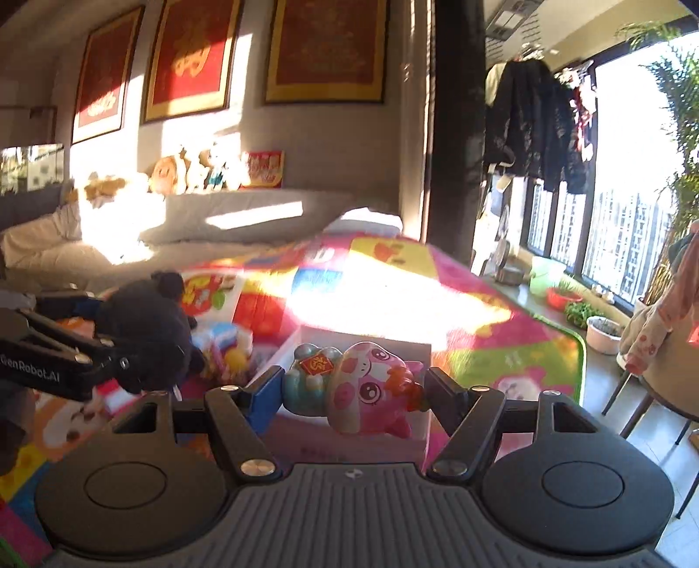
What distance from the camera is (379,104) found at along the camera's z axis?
5.098ft

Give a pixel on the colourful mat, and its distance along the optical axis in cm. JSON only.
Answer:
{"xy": [502, 350], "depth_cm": 52.5}

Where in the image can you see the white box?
(397,347)

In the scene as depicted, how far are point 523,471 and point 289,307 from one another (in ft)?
1.913

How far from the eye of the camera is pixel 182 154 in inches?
66.43

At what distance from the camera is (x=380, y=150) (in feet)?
5.348

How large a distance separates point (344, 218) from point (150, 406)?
114.2 cm

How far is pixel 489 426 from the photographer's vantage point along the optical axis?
0.071m

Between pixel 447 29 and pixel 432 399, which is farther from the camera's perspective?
pixel 447 29

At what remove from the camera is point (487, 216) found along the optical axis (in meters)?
1.696

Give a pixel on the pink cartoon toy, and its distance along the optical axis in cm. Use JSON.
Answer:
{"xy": [367, 389], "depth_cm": 12.3}

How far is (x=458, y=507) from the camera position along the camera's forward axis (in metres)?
0.045

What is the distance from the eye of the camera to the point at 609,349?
5.111 feet

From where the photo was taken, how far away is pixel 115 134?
1.679 m

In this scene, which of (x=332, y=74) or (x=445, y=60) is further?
(x=332, y=74)

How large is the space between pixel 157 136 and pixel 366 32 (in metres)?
1.463

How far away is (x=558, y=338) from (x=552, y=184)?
159.7 cm

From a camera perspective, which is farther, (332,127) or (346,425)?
(332,127)

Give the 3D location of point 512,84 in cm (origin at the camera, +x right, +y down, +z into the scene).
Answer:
(92.9, -123.4, 145.6)

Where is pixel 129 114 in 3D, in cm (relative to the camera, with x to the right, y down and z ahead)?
(-158.2, -127.3, 162.7)

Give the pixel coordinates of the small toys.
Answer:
(227,350)
